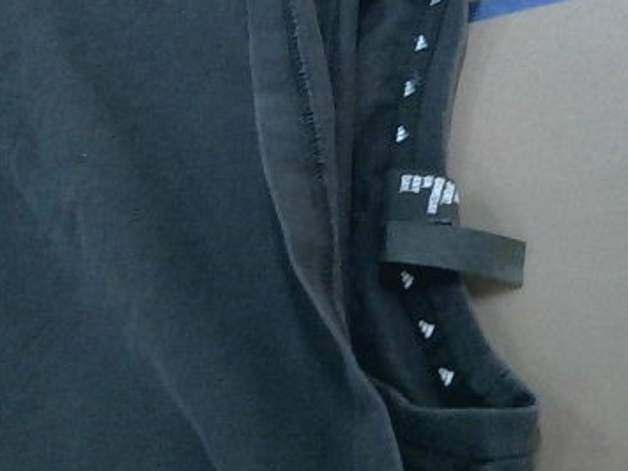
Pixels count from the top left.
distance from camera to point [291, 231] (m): 0.305
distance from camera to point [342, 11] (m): 0.333
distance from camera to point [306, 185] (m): 0.317
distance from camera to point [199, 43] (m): 0.361
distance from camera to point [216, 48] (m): 0.357
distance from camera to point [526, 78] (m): 0.305
